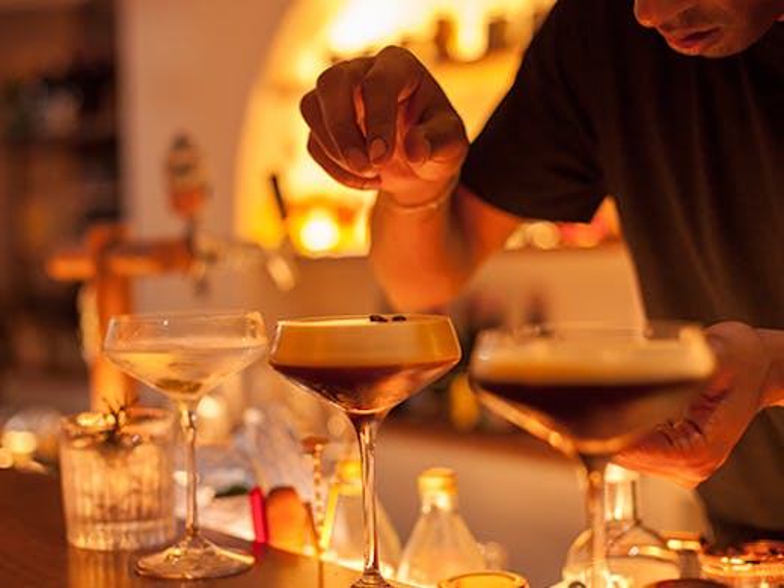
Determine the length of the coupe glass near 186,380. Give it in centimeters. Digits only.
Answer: 16.2
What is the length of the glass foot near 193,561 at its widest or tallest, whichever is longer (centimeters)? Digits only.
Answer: 7.1
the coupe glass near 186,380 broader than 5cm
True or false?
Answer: true
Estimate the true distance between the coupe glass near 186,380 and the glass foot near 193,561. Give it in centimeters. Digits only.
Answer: 11.3
